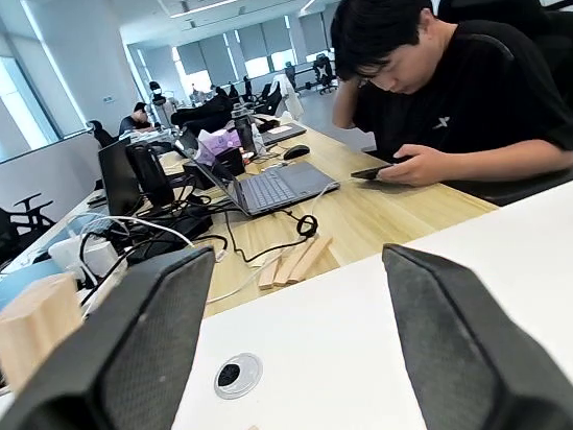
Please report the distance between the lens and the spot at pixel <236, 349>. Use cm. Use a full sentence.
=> The estimated depth of the spot at pixel <236, 349> from the camera is 39.7 cm.
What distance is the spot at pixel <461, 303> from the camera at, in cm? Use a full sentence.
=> From the lens, the spot at pixel <461, 303> is about 6.2 cm away.
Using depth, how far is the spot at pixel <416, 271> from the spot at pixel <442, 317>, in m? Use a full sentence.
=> The Euclidean distance from the spot at pixel <416, 271> to the spot at pixel <442, 317> measures 0.014 m.
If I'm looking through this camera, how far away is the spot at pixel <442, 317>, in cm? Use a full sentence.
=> The distance between the lens and the spot at pixel <442, 317> is 6.5 cm.
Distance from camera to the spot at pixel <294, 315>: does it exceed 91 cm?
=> No
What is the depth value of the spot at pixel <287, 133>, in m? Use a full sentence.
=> The spot at pixel <287, 133> lies at roughly 1.652 m from the camera.
